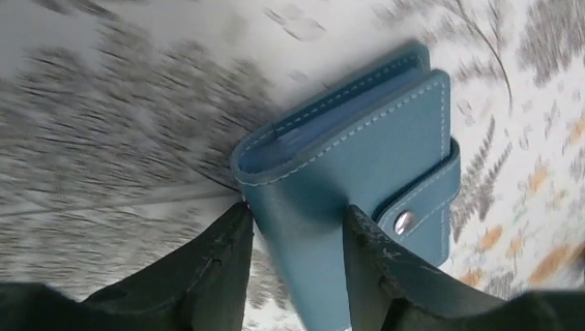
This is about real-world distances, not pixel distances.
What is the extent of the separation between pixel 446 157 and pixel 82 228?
0.125 metres

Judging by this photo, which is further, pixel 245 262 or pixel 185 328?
pixel 245 262

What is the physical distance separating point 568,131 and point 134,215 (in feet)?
0.726

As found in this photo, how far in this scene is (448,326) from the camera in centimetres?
4.5

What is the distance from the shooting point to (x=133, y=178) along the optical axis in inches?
4.90

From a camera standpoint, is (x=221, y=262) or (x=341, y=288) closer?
(x=221, y=262)

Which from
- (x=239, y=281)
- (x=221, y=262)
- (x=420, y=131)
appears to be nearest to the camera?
(x=221, y=262)

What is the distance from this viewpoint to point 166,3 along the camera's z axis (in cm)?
10.3

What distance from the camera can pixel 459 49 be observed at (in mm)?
158

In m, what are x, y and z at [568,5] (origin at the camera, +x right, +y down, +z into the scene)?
(0.111, -0.064, 0.174)

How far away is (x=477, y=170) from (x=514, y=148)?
0.077 ft

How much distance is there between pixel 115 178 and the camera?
0.400ft

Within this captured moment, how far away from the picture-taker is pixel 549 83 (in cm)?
19.8

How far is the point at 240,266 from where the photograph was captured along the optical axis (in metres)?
0.115

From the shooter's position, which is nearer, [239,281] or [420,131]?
[239,281]

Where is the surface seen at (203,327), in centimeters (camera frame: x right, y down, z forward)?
(-1.5, 2.7, 7.4)

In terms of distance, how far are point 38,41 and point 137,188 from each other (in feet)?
0.154

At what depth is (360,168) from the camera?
142mm

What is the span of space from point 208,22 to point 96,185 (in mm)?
53

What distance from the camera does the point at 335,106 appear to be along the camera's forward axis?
0.138 m

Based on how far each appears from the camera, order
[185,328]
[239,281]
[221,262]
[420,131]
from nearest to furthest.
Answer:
[185,328] → [221,262] → [239,281] → [420,131]

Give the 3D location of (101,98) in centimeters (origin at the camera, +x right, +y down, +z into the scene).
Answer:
(-4.6, -1.6, 10.9)

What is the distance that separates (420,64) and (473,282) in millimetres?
186
